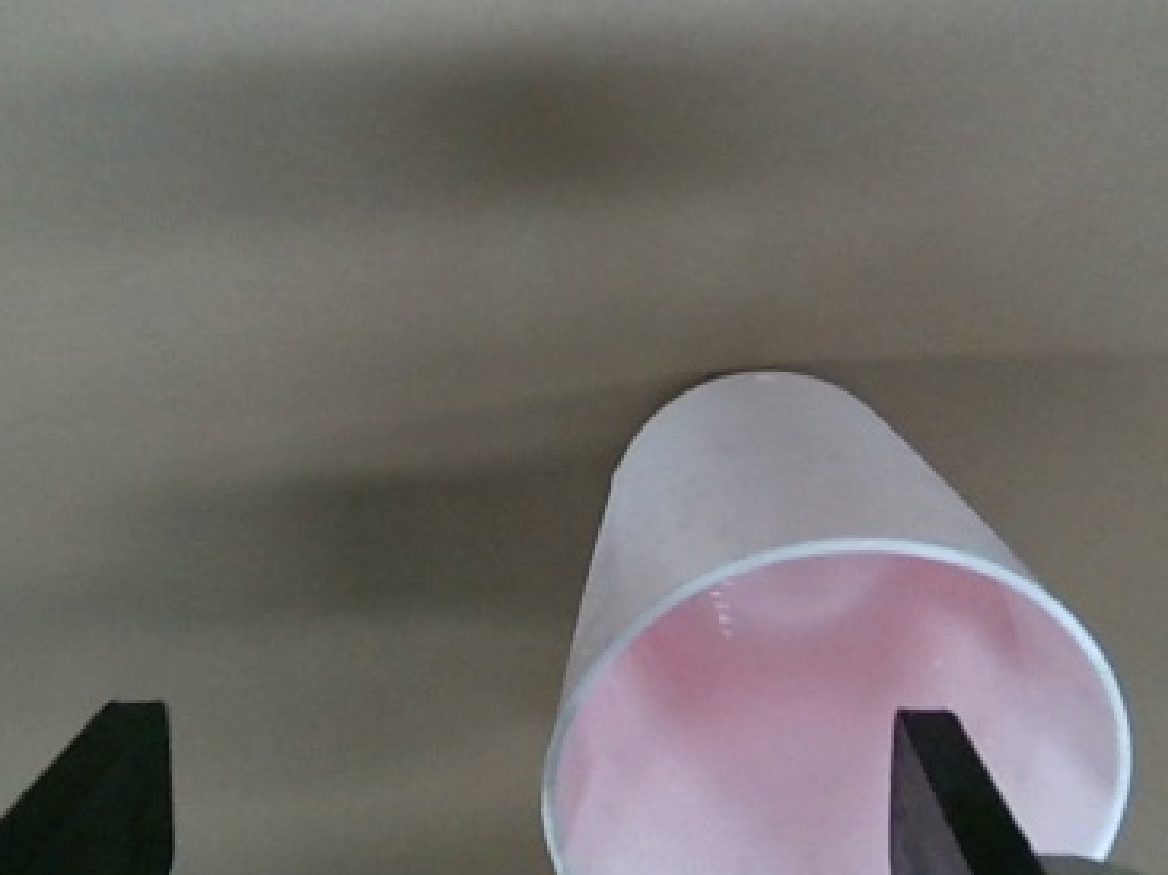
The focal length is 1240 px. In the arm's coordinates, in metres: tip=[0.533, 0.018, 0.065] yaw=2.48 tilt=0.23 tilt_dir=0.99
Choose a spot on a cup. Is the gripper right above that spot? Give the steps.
Cup: pixel (790, 590)
Where the gripper would land: (537, 737)
Gap right in the picture ≈ 0.045 m
Gap up in the picture ≈ -0.022 m (measured in the arm's xy plane; from this camera angle, the point appears above the landing spot)
Picture right, in the arm's axes = (cos(yaw), sin(yaw)) = (cos(2.48), sin(2.48)) = (-0.789, 0.614)
Picture up, in the arm's axes = (-sin(yaw), cos(yaw)) = (-0.614, -0.789)
Move = gap right × picture right + gap up × picture up = 0.045 × (-0.789, 0.614) + (-0.022) × (-0.614, -0.789) = (-0.022, 0.045) m
New position = tip + move = (0.533, 0.018) + (-0.022, 0.045) = (0.511, 0.063) m
Distance to move = √((-0.022)² + 0.045²) = 0.050 m
Lined up (within 0.02 m)? 0.050 ≥ 0.02, so no
